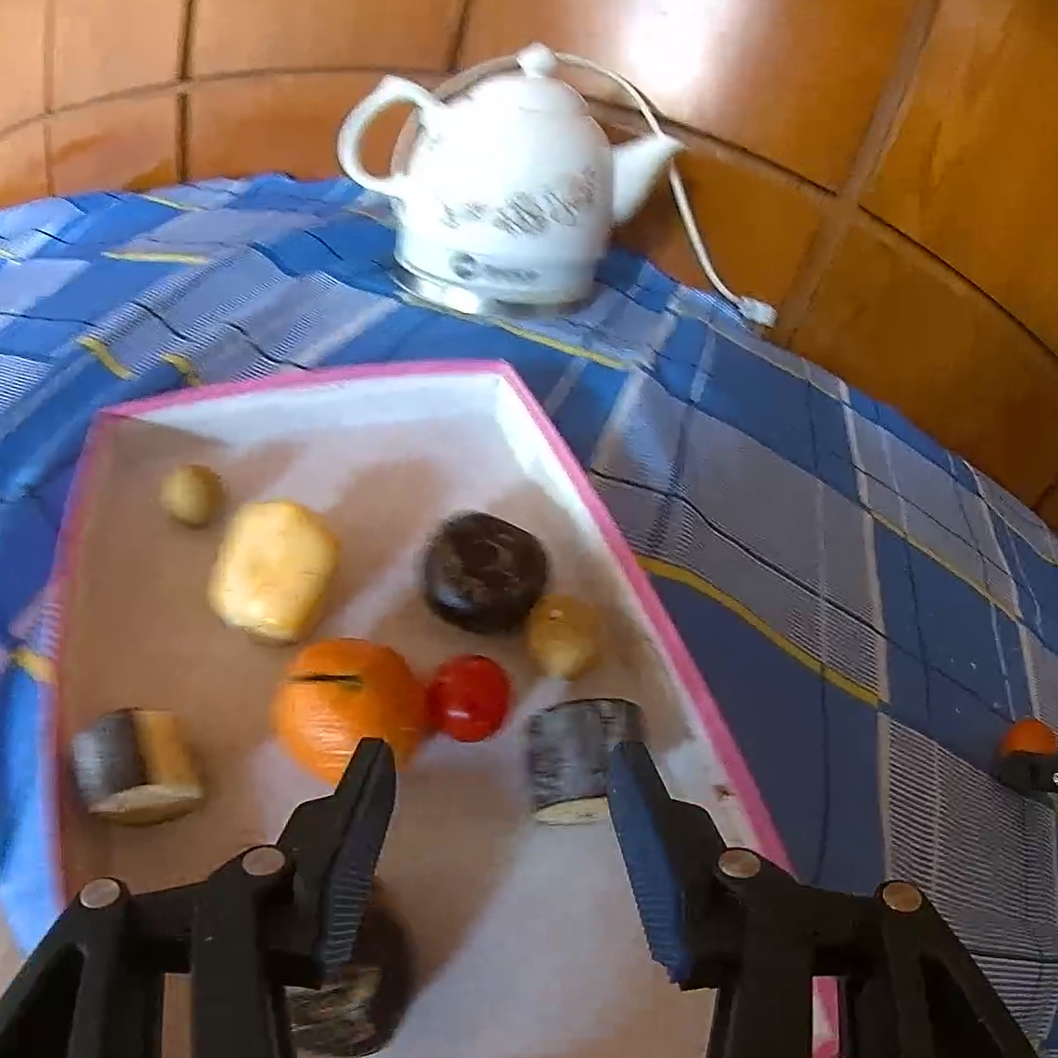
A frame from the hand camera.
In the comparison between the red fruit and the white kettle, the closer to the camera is the red fruit.
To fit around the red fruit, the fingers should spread one inch.
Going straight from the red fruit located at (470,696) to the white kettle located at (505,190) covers twelve inches.
